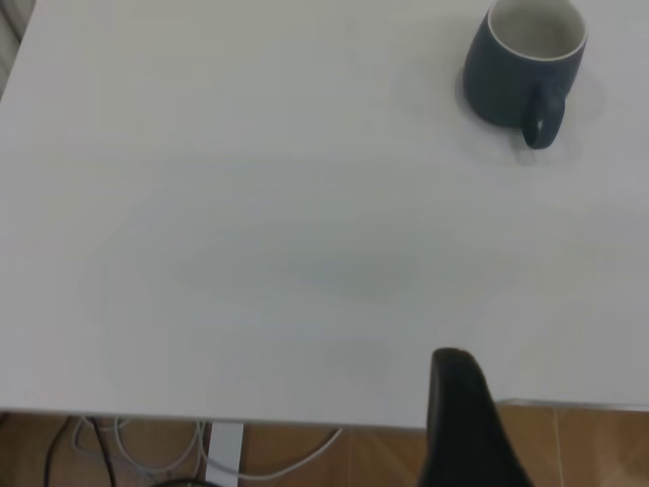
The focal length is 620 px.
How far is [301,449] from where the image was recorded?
136.8cm

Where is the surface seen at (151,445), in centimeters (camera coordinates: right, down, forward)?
(-41.0, 44.5, 142.8)

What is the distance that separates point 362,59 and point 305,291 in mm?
241

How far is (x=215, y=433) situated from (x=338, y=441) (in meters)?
0.271

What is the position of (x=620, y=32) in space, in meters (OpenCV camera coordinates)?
(0.277, -0.210, 0.603)

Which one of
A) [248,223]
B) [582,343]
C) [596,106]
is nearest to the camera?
[582,343]

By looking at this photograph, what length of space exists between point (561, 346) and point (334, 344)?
17.2cm

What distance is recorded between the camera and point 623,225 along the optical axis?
20.36 inches

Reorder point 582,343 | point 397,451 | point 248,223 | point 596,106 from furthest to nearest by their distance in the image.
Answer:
point 397,451 > point 596,106 > point 248,223 > point 582,343

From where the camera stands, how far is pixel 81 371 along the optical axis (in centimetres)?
46.9

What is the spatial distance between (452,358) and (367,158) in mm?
441

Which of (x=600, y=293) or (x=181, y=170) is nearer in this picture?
(x=600, y=293)

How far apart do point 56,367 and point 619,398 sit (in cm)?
41.6

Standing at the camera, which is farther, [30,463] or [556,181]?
[30,463]

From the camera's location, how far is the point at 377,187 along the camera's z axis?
53.4cm

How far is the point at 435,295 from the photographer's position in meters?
0.492

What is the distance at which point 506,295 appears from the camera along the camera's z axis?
0.492m

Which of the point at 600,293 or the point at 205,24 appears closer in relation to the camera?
the point at 600,293

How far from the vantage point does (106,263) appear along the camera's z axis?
505 millimetres

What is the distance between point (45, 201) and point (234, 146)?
0.542 ft

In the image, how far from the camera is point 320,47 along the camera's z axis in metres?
0.598

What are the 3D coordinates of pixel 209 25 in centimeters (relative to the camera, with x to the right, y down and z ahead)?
(-11.9, -22.0, 61.0)

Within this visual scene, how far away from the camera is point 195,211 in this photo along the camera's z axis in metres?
0.524
